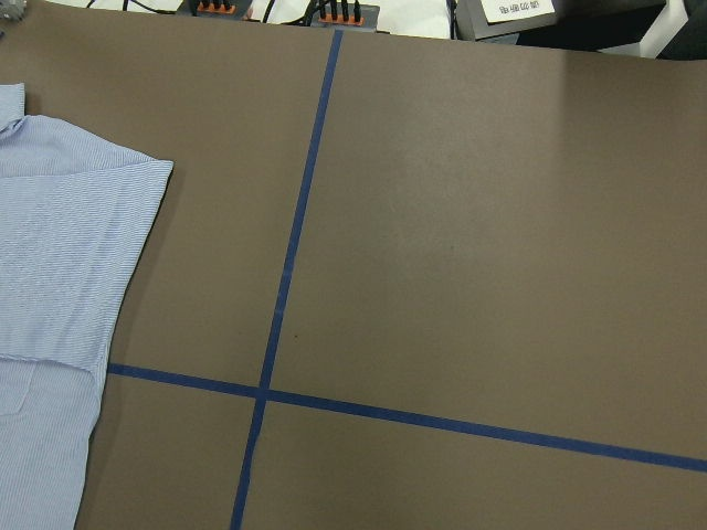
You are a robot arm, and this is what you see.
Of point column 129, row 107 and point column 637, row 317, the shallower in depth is point column 637, row 317.
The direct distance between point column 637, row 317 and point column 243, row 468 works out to 38.5 cm.
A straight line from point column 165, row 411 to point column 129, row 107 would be 33.0 cm long.
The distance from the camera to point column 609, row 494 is 43.3 cm.
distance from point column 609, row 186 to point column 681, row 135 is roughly 9.4 cm
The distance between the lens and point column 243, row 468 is 45.8 cm.
